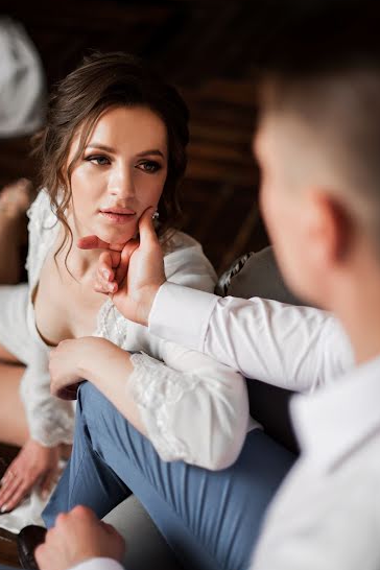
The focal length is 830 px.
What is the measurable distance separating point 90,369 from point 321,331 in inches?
12.8

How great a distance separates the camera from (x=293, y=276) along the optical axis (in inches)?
31.2

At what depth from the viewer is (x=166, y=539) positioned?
110 centimetres

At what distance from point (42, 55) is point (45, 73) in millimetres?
151

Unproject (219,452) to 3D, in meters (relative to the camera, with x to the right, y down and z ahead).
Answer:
(0.04, 0.21, 1.03)

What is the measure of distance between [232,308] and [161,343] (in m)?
0.16

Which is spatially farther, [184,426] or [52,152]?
[52,152]

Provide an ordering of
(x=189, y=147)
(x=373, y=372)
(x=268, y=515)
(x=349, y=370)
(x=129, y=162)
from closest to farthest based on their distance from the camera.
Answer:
(x=373, y=372) < (x=268, y=515) < (x=349, y=370) < (x=129, y=162) < (x=189, y=147)

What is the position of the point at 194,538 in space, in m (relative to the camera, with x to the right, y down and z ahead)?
(0.01, 0.32, 1.05)

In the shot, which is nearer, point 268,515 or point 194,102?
point 268,515

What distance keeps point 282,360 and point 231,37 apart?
2.22 meters

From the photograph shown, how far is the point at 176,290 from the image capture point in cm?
115

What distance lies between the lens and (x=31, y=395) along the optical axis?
5.08ft

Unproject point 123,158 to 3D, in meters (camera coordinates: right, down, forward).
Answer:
(-0.10, -0.20, 1.29)

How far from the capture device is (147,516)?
1.17 m

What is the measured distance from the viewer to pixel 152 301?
1.15m

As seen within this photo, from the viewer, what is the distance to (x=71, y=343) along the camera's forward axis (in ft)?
4.05

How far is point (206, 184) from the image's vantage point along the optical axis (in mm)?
2372

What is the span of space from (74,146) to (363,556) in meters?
0.84

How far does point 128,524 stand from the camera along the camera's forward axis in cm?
116

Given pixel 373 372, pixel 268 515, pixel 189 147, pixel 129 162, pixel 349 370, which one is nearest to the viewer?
pixel 373 372

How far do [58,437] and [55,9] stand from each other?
6.69 feet

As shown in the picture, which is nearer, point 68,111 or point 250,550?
point 250,550
